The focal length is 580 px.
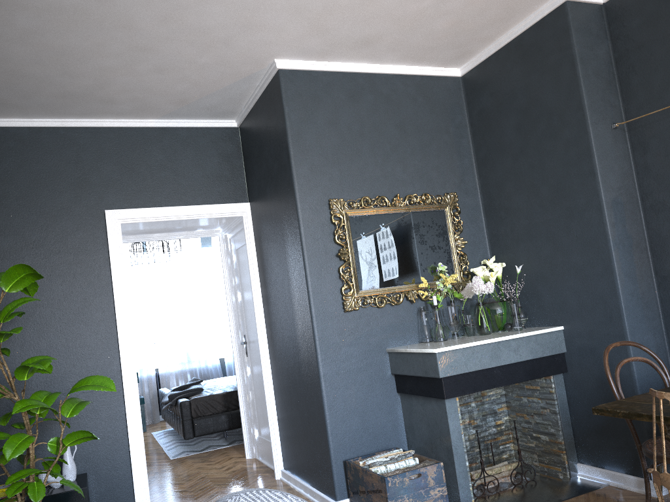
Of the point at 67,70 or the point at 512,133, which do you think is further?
the point at 512,133

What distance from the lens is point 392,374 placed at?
395 cm

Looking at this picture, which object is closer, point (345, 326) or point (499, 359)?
point (499, 359)

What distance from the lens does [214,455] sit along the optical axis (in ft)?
19.4

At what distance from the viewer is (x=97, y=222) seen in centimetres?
442

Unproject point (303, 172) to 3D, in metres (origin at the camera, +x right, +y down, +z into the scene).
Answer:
(-0.21, -0.59, 3.90)

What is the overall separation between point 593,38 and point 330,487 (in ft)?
10.7

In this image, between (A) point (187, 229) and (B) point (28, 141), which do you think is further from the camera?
(A) point (187, 229)

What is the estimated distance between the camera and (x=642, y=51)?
3.43 meters

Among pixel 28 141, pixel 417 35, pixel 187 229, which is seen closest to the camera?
pixel 417 35

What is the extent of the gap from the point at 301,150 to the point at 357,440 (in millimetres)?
1957

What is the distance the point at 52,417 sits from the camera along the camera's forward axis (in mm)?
4128

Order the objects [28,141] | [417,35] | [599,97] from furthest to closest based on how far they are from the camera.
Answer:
[28,141], [417,35], [599,97]

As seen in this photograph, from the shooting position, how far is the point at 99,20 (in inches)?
124

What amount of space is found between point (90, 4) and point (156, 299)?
6.39 m

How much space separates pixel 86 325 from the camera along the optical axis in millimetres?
4293

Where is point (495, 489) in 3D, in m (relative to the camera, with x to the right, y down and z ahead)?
(1.02, 1.46, 3.69)

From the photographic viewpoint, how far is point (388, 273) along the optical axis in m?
4.02

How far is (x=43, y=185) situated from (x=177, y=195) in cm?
97

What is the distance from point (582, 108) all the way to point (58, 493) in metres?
4.00

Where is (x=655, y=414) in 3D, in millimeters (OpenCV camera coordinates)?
(1108, 535, 2007)

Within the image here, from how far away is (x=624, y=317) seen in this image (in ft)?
11.0

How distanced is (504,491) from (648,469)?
1.70m
